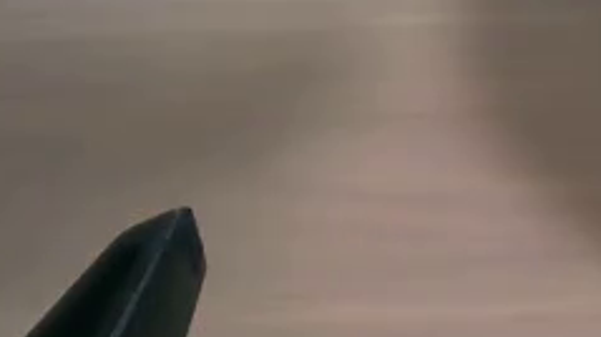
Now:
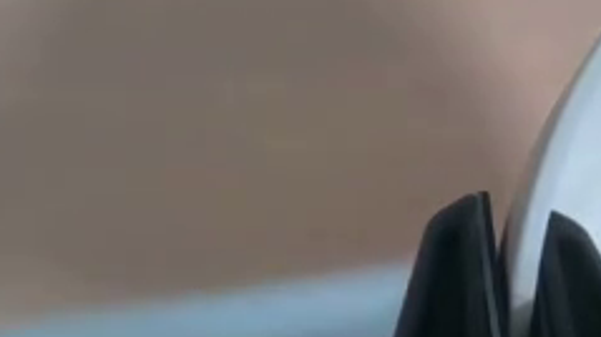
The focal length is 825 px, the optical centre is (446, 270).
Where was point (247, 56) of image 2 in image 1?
[596, 272]
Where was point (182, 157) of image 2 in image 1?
out of view
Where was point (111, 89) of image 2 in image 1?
[459, 307]
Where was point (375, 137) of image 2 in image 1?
out of view
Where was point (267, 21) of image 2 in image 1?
out of view
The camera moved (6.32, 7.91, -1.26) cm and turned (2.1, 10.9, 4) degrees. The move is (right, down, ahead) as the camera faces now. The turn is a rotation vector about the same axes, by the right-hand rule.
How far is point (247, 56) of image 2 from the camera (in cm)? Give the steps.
In image 1: (596, 272)
Lens distortion: small
Without the rotation = (596, 272) rotated by (-2.1, -10.9, -4) degrees = (438, 297)
Shift in y = 297 − 56 = 241 px
Pixels from centre = 297 − 270 = 27 px
Depth = (focal length × move down − pixels from centre × move ahead) ÷ shift = (825 × 7.91 − 27 × (-1.26)) ÷ 241 = (6525.75 − (-34.02)) ÷ 241 = 6559.77 ÷ 241 = 27.2 cm
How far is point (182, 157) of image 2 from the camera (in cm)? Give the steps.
In image 1: out of view, so can't triangulate
Estimated depth ≈ 26.2 cm
